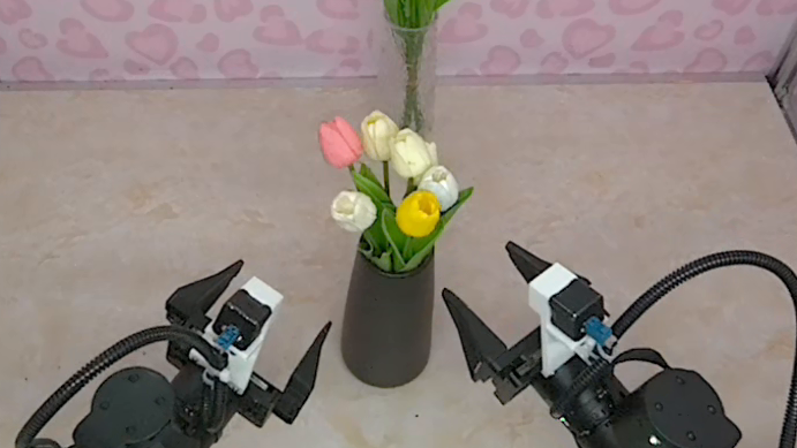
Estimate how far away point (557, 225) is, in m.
1.08
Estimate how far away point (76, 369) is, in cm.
52.6
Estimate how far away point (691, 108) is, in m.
1.21
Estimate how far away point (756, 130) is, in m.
1.20
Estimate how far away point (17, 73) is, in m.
1.25
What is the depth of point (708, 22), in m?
1.20
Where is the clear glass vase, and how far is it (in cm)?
(412, 37), 103.8 cm
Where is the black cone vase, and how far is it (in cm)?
(386, 332), 92.5 cm
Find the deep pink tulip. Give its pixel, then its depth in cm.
(341, 143), 76.1 cm
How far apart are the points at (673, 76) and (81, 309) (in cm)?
88.8
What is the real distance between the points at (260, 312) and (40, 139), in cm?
65.5
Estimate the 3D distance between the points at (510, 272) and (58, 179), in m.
0.59
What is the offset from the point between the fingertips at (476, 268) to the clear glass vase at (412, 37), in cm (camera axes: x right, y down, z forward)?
-2.8, -24.1, 29.1
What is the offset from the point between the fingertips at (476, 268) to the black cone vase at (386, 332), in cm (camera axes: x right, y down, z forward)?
-6.6, 9.1, 17.8
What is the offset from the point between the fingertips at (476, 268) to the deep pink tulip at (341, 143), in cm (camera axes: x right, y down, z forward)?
-11.7, -10.9, 1.5
